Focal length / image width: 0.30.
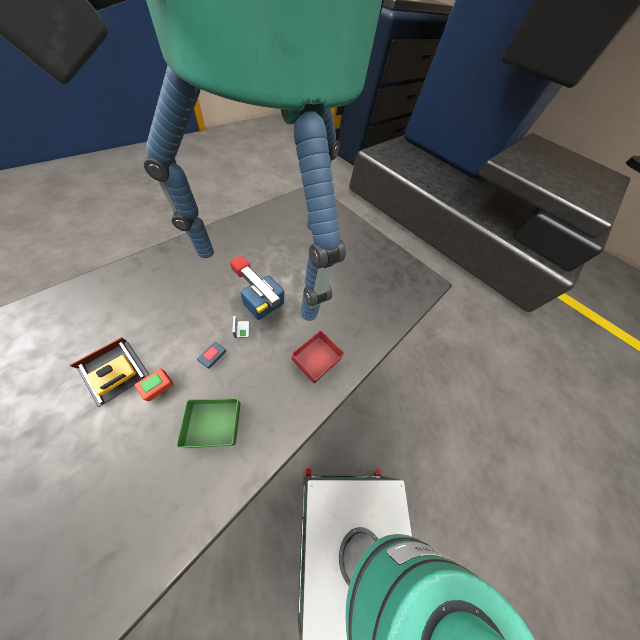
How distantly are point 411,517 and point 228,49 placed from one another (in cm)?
184.0

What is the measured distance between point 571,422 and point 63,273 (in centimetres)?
413.0

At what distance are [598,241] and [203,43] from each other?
284.6 cm

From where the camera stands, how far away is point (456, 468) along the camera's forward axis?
1.48 metres

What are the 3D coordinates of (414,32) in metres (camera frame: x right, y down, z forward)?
(1.008, -3.067, 2.417)

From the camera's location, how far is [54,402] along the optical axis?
0.63m

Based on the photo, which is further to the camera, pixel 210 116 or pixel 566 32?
pixel 210 116

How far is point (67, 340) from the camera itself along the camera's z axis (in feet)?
2.37

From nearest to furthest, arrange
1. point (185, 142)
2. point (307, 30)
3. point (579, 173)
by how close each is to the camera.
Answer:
point (307, 30) < point (579, 173) < point (185, 142)

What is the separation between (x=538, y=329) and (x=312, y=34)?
3.00m

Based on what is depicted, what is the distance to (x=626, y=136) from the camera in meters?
2.52

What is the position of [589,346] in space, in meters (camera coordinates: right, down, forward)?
(2.590, 0.255, 2.177)

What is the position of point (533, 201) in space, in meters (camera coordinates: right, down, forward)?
(1.783, -0.989, 1.892)

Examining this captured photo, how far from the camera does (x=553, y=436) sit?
167.9 centimetres

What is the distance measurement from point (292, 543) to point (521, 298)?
2.73 meters

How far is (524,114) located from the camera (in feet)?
6.80

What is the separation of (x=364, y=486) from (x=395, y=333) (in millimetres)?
774

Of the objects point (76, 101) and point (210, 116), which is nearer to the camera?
point (76, 101)

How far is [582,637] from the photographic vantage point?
1165mm

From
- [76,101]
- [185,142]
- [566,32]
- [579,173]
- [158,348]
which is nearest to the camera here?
[158,348]

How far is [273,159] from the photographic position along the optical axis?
3069mm

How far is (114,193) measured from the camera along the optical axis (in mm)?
2309

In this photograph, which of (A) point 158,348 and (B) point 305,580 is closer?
(A) point 158,348
